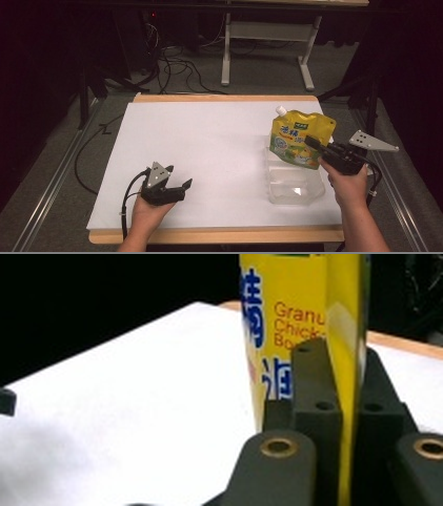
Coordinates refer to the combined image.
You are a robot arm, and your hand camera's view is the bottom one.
Q1. Depth reading at pixel <206, 336> (m)?
A1. 0.650

Q2. Pixel <38, 349> nearer to the lens than pixel <402, 425>? (yes/no)
A2. No.

Q3. How much greater is the camera distance to pixel <379, 317> than to pixel <327, 457> (m)?
A3. 1.514

Q4. Give the depth of pixel <190, 294> relative to the camera. In m, please.
A4. 1.351

